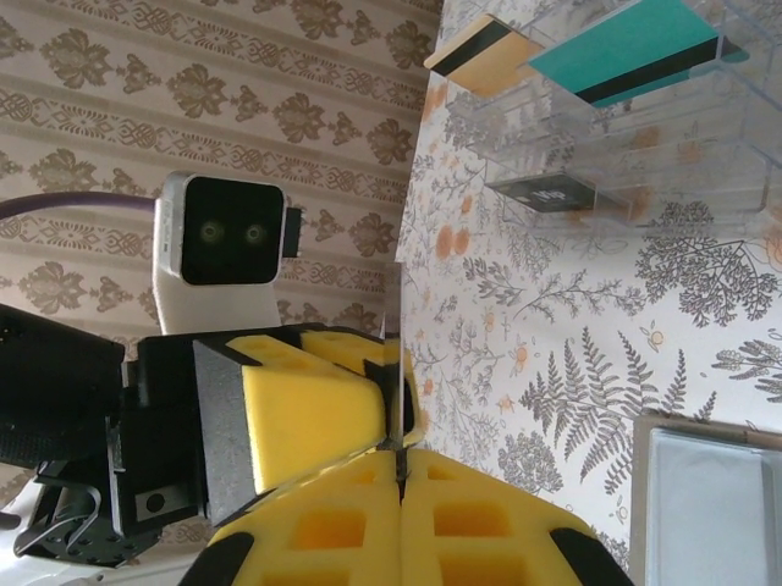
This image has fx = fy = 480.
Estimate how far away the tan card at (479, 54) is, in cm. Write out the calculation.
Actual span ≈ 5.2 cm
Edge pixels: (454, 38), (521, 80)
Span in the image = √((521 - 454)² + (80 - 38)²) = 79 px
Depth = focal length · actual span / span in the image = 480 · 5.2 / 79 = 31.6 cm
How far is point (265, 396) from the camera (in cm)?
12.5
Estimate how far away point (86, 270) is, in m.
0.603
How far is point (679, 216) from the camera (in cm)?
26.9
